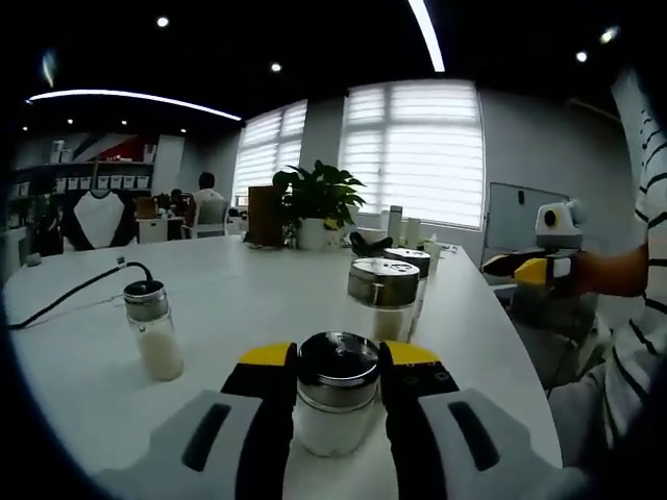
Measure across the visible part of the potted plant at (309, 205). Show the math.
Physical size ≈ 30.5 cm
Edges: (281, 213), (356, 194)
Size in the image = sqrt((356 - 281)^2 + (213 - 194)^2) = 77 px
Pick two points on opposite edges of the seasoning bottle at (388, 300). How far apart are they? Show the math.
Physical size ≈ 4.6 cm
Edges: (348, 293), (413, 305)
Size in the image = sqrt((413 - 348)^2 + (305 - 293)^2) = 66 px
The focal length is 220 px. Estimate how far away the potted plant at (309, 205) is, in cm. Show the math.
Distance from the camera = focal length * physical size / size in the image = 220 * 30.5 / 77 = 87.1 cm
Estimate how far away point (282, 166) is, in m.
3.144
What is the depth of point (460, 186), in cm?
195.6
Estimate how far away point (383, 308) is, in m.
0.139
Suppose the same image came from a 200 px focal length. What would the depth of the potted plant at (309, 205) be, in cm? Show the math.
Distance from the camera = focal length * physical size / size in the image = 200 * 30.5 / 77 = 79.2 cm
